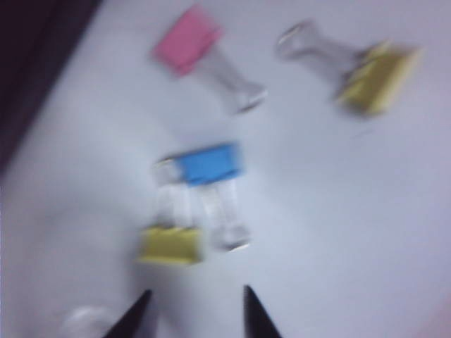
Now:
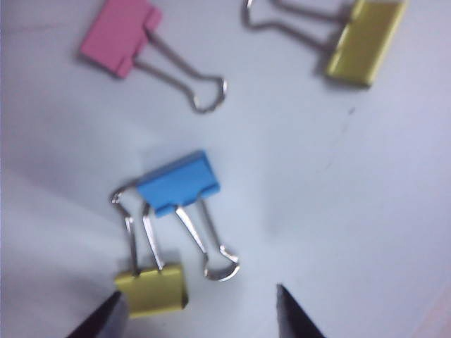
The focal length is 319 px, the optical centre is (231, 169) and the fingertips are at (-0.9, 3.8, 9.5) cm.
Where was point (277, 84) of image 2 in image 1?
[301, 102]
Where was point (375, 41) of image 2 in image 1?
[390, 77]
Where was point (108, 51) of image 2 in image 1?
[178, 51]
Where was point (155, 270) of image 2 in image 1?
[176, 229]
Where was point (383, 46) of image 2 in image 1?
[396, 81]
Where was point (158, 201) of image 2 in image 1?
[190, 174]
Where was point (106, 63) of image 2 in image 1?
[174, 59]
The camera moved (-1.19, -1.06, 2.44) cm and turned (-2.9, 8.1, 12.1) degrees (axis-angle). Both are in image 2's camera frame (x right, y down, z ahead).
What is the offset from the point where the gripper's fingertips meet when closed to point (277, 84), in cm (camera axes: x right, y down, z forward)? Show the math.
Match in image 1: (301, 102)
Lens distortion: small
With the camera's turn undone = (301, 102) rotated by (2.9, -8.1, -12.1) degrees = (239, 78)
Shift in x = 239 - 277 = -38 px
Pixels from centre = 239 - 231 = 8 px
Depth = (focal length * move right - pixels from centre * move ahead) / shift = (319 * (-1.19) - 8 * 2.44) / (-38) = (-379.61 - 19.52) / (-38) = -399.13 / (-38) = 10.5 cm
Right of the camera = (x - centre x) * depth / focal length = (277 - 231) * 10.5 / 319 = 1.5 cm
Down from the camera = (y - centre y) * depth / focal length = (84 - 169) * 10.5 / 319 = -2.8 cm
From the fingertips = (right, down, depth) - fingertips = (1.5, -2.8, 10.5) - (-0.9, 3.8, 9.5) = (2.4, -6.6, 1.0) cm
If I closed now, would that point be between the fingertips? no
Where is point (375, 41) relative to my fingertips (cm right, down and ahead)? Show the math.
Match in image 1: (390, 77)
Lens distortion: small
With the camera's turn undone = (390, 77) rotated by (2.9, -8.1, -12.1) degrees = (317, 39)
Shift in x = 317 - 375 = -58 px
Pixels from centre = 317 - 231 = 86 px
Depth = (focal length * move right - pixels from centre * move ahead) / shift = (319 * (-1.19) - 86 * 2.44) / (-58) = (-379.61 - 209.84) / (-58) = -589.45 / (-58) = 10.2 cm
Right of the camera = (x - centre x) * depth / focal length = (375 - 231) * 10.2 / 319 = 4.6 cm
Down from the camera = (y - centre y) * depth / focal length = (41 - 169) * 10.2 / 319 = -4.1 cm
From the fingertips = (right, down, depth) - fingertips = (4.6, -4.1, 10.2) - (-0.9, 3.8, 9.5) = (5.5, -7.9, 0.7) cm
If I closed now, would that point be between the fingertips? no
